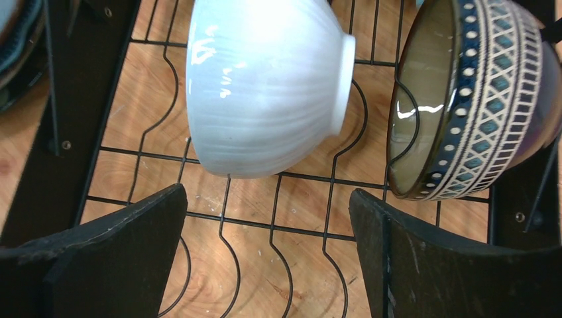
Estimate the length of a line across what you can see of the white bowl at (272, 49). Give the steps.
Real size: about 7.2 cm
Edge pixels: (186, 89), (350, 89)
Size in pixels = 350 - 186 = 164 px
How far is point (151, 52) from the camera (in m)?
0.251
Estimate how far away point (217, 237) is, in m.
0.216
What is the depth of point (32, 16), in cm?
21.0
